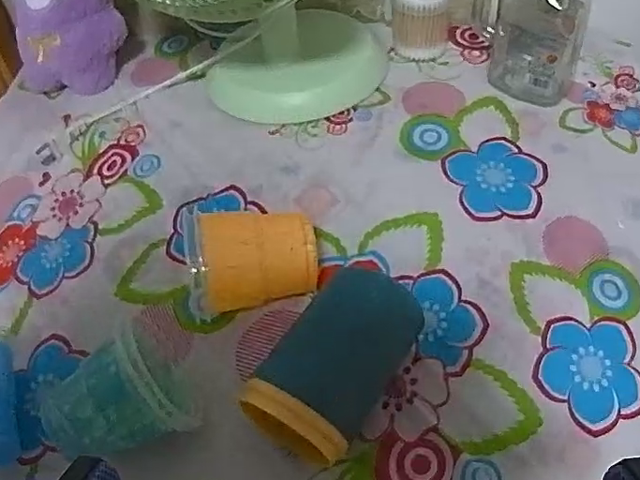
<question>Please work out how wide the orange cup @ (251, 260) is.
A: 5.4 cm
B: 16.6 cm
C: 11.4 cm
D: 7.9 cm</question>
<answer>D</answer>
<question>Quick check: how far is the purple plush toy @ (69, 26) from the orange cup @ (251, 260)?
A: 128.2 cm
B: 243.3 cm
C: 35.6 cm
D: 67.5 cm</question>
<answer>C</answer>
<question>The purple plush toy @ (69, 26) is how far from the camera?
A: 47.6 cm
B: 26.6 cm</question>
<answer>A</answer>
